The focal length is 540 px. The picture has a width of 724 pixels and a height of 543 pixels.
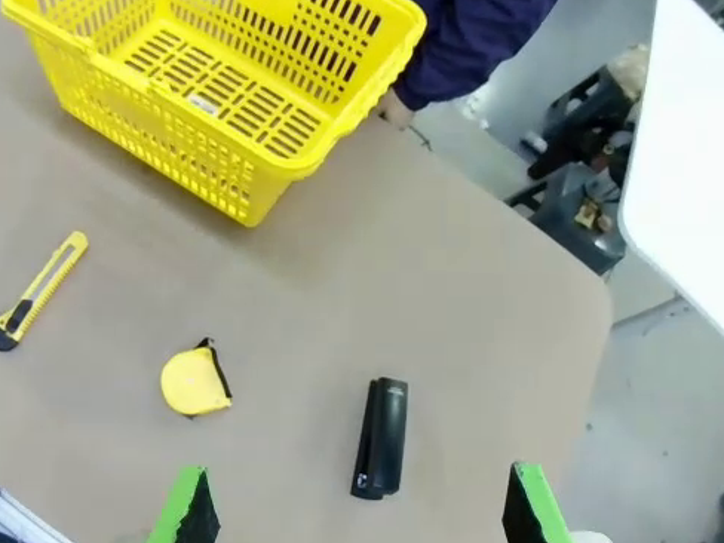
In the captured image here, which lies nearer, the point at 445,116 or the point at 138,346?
the point at 138,346

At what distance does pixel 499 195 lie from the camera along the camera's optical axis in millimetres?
1932

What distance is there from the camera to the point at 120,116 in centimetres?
46.9

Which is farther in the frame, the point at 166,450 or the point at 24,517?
the point at 24,517

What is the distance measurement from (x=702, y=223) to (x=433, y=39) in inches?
23.59

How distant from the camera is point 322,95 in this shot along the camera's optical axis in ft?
2.05

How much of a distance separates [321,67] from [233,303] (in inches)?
11.27

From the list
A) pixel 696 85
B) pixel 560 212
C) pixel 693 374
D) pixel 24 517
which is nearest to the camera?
pixel 24 517

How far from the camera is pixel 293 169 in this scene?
381 millimetres

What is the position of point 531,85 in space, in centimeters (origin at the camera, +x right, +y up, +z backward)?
(76.3, 84.6, -225.4)

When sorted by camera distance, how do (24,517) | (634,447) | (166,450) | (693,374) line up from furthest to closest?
(693,374), (634,447), (24,517), (166,450)

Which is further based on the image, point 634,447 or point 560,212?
point 634,447

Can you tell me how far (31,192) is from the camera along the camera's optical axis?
499 millimetres

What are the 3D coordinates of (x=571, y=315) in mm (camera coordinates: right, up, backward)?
(273, -54, -663)

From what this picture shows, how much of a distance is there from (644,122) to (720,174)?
0.24m

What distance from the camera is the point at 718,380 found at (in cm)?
206.2

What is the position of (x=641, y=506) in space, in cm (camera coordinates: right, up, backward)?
(105.7, -86.0, -169.1)

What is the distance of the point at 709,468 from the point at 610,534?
0.68 m

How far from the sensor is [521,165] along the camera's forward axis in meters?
2.03

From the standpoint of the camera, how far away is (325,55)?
0.58 m

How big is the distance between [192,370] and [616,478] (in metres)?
1.76

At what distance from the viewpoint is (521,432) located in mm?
579

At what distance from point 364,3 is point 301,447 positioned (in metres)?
0.45
